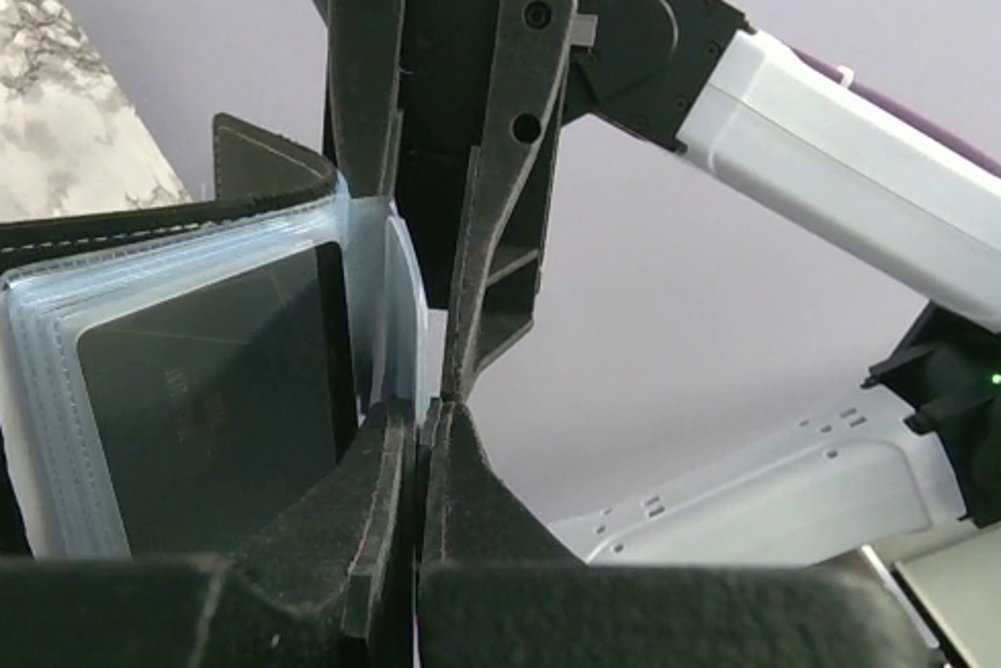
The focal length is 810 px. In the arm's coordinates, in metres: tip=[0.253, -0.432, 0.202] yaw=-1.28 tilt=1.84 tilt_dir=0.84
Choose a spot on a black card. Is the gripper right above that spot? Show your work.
Black card: at (220, 386)
Going straight down, the gripper lands at: (277, 492)
Error right in the picture ≈ -0.024 m
Error up in the picture ≈ -0.001 m
Picture right, in the arm's axes = (cos(yaw), sin(yaw)) = (cos(-1.28), sin(-1.28)) = (0.287, -0.958)
Picture up, in the arm's axes = (-sin(yaw), cos(yaw)) = (0.958, 0.287)
Move = error right × picture right + error up × picture up = -0.024 × (0.287, -0.958) + (-0.001) × (0.958, 0.287) = (-0.008, 0.023) m
New position = tip + move = (0.253, -0.432) + (-0.008, 0.023) = (0.245, -0.409) m
Distance to move = √((-0.008)² + 0.023²) = 0.024 m
Lined up (within 0.02 m)? 0.024 ≥ 0.02, so no
